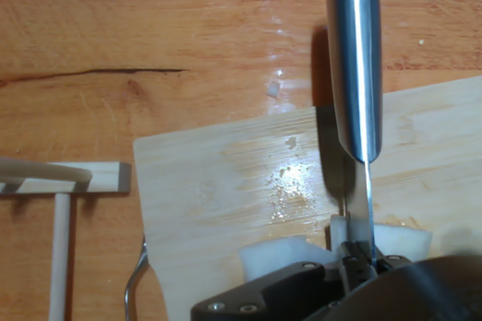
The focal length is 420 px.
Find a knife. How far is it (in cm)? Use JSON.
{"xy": [352, 3], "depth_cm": 17.0}
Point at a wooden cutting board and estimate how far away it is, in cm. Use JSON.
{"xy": [475, 172], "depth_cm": 27.1}
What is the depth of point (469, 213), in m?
0.268
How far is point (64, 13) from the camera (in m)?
0.300
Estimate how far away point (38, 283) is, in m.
0.275
